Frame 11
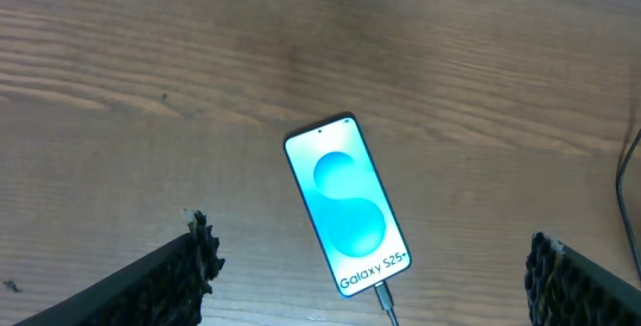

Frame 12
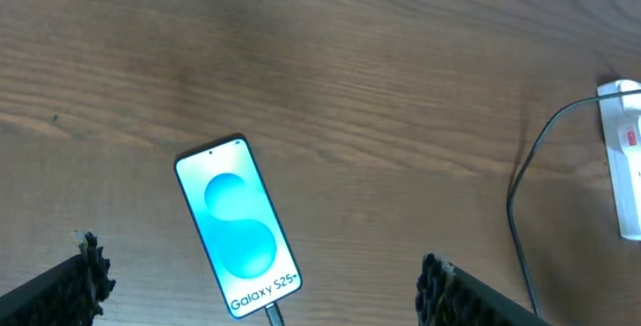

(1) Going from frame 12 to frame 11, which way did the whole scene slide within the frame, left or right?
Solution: right
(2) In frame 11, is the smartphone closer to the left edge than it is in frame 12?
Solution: no
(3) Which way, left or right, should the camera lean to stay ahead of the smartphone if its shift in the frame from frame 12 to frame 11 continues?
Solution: right
